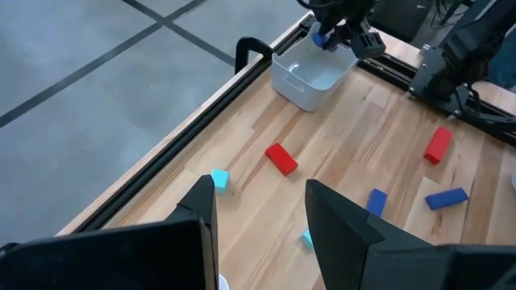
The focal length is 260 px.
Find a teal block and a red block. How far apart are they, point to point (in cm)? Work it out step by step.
Teal block: at (219, 174), depth ≈ 44.0 cm
Red block: at (276, 153), depth ≈ 48.9 cm
Difference across the image ≈ 10.5 cm
Depth difference = 48.9 - 44.0 = 4.9 cm
Distance = √(difference across the image² + depth difference²) = √(10.5² + 4.9²) = 11.6 cm
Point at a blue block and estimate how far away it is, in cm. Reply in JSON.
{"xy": [452, 196], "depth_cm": 47.6}
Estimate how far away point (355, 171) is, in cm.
49.9
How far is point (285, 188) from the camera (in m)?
0.468
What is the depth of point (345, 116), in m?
0.568
